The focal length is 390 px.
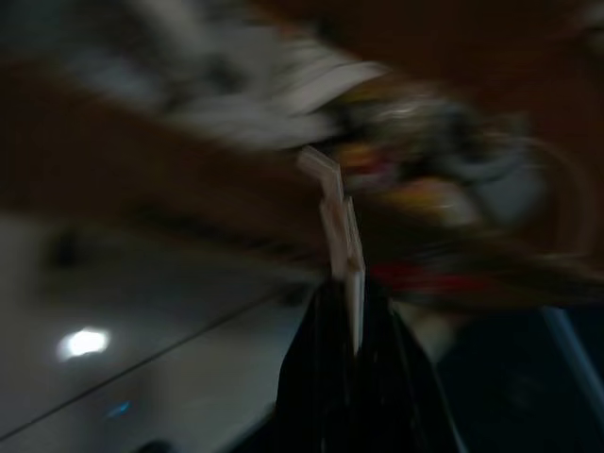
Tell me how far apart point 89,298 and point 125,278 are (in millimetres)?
86

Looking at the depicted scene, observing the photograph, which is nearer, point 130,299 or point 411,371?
point 411,371

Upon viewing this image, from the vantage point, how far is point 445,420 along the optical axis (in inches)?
2.61

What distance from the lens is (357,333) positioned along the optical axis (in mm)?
82

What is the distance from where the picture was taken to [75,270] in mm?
840

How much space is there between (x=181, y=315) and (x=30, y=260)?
13.51 inches

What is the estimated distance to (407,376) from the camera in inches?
2.84

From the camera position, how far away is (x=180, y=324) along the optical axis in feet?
2.70

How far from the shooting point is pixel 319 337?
8.1cm

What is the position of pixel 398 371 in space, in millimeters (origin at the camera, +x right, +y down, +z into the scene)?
(18, 28, 73)

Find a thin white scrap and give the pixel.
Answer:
[337,212]

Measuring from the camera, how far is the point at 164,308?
836mm

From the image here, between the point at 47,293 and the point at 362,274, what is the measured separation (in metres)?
0.94

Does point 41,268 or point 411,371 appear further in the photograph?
point 41,268

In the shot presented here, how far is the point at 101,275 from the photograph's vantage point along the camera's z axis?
0.86m

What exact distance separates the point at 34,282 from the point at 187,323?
33.6 cm

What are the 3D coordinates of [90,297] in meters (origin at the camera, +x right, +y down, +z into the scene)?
(-0.476, 0.158, 0.841)
